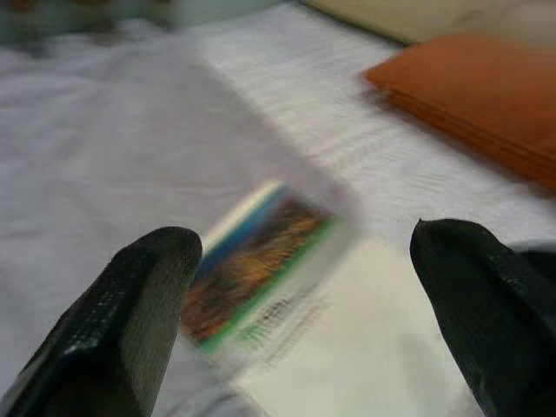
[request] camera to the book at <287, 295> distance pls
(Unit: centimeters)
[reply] 32.9 centimeters or so.
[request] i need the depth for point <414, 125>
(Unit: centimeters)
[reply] Approximately 57.6 centimeters.
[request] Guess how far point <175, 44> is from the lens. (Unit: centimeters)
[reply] Around 76.4 centimeters.
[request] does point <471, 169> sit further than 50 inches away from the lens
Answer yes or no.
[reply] no
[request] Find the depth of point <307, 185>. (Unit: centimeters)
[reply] The camera is 44.8 centimeters from point <307, 185>.
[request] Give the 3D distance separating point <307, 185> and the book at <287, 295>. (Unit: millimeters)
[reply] My estimate is 165 millimeters.
